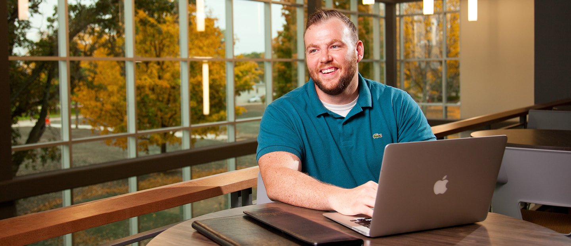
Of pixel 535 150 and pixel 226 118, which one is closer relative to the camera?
pixel 535 150

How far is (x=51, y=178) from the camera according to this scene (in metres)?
6.49

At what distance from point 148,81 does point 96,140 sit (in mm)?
1226

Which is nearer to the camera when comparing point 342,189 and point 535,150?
point 342,189

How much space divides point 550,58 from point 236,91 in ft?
17.1

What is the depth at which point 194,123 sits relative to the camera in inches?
344

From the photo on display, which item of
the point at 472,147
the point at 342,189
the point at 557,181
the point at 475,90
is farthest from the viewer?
the point at 475,90

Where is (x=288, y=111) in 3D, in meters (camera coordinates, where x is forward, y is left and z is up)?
(1.80, -0.01, 0.04)

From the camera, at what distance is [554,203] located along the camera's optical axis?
2.13 meters

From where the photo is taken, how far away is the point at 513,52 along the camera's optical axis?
12586 millimetres

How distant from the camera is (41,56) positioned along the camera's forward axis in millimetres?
6613

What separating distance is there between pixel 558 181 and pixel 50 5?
257 inches

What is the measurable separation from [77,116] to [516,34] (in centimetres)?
1025

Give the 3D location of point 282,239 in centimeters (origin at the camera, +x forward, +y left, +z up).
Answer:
(108, 1, -25)

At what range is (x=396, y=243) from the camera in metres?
1.10

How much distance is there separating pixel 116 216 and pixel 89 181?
594 cm

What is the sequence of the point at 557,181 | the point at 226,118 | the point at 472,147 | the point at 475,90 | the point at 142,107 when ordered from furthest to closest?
the point at 475,90
the point at 226,118
the point at 142,107
the point at 557,181
the point at 472,147

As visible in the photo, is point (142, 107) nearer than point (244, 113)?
Yes

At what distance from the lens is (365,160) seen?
5.74ft

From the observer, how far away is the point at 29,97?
6641mm

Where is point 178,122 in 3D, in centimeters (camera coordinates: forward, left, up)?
(852, 177, 0)

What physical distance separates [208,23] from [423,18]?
7.25 metres

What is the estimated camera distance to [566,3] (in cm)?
710
